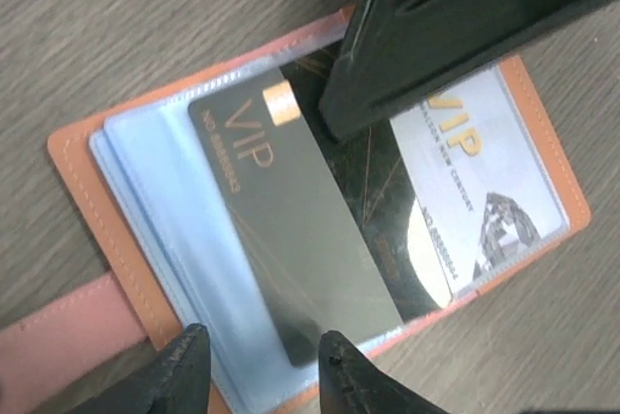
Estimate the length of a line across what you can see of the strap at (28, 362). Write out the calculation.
Physical size ≈ 2.2 cm
Edges: (6, 329), (50, 396)
Size in the image = √((50 - 6)² + (396 - 329)²) = 80 px
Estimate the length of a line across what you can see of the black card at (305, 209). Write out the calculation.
Physical size ≈ 3.4 cm
Edges: (240, 237), (342, 195)
Size in the image = √((342 - 240)² + (237 - 195)²) = 110 px
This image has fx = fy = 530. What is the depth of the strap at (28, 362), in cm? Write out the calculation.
Distance = focal length · physical size / size in the image = 530 · 2.2 / 80 = 14.6 cm
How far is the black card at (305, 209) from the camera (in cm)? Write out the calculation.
Distance = focal length · physical size / size in the image = 530 · 3.4 / 110 = 16.4 cm
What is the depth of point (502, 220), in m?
0.176
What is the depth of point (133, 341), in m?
0.153
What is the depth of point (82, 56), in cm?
15.2
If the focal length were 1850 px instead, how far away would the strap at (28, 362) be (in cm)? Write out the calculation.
Distance = focal length · physical size / size in the image = 1850 · 2.2 / 80 = 50.9 cm
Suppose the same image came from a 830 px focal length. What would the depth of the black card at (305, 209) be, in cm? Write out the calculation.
Distance = focal length · physical size / size in the image = 830 · 3.4 / 110 = 25.7 cm
